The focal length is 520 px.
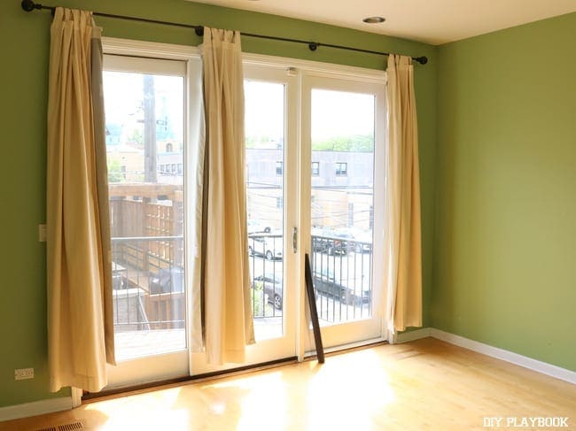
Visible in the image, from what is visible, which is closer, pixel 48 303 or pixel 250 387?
pixel 48 303

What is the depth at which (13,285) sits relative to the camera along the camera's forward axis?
308 cm

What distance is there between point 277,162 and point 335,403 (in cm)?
177

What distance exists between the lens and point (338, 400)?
341cm

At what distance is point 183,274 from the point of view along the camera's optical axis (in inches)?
144

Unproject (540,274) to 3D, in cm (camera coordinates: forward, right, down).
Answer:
(392, 191, 45)

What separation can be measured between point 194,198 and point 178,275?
58cm

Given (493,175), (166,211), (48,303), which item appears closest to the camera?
(48,303)

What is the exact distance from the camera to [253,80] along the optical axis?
12.5ft

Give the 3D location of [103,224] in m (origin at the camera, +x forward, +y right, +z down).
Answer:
(3.16, -1.12, 0.05)

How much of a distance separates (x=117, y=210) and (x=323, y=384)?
1.86 metres

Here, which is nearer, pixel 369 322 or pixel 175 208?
pixel 175 208

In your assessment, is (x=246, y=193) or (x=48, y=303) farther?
(x=246, y=193)

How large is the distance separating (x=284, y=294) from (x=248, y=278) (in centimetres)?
52

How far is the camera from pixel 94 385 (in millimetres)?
3104

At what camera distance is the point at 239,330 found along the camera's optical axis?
11.8ft

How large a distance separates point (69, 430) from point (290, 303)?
1.77 m

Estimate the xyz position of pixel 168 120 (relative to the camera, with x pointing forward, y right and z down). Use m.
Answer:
(3.55, -0.81, -0.65)

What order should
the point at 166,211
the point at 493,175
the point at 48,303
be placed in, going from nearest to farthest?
1. the point at 48,303
2. the point at 166,211
3. the point at 493,175

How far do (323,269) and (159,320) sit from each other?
139cm

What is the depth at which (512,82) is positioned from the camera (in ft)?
13.3

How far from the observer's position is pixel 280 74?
12.7 ft

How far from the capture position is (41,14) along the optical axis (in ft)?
9.93
